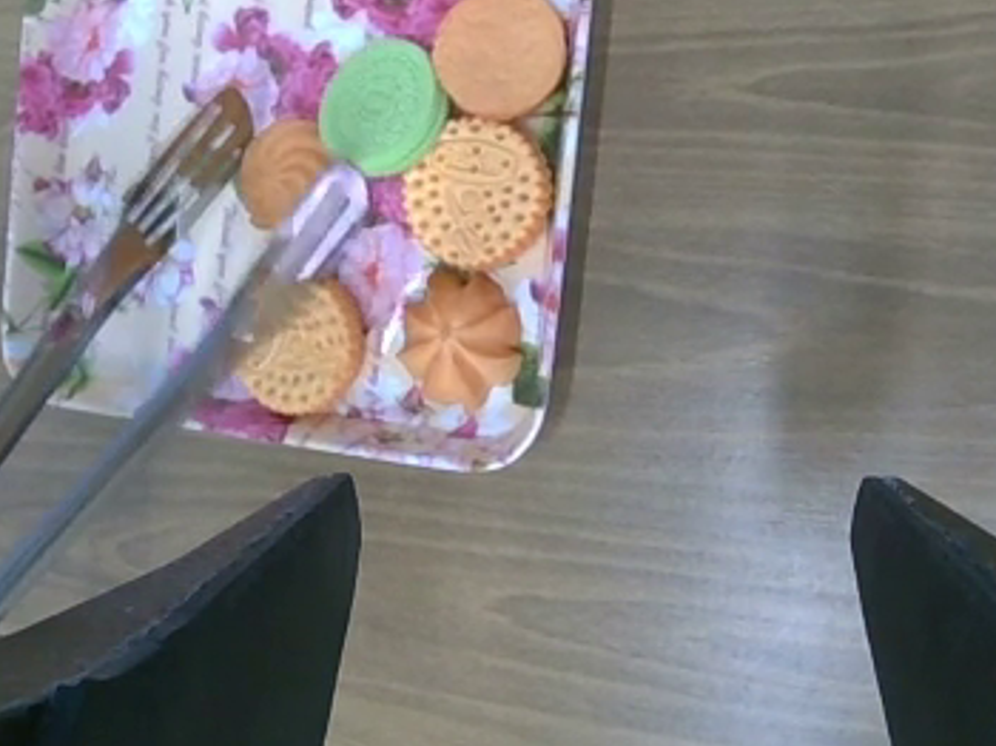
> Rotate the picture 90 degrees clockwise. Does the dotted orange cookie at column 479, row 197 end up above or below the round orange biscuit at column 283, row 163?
Below
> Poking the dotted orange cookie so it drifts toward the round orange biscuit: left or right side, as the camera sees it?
Right
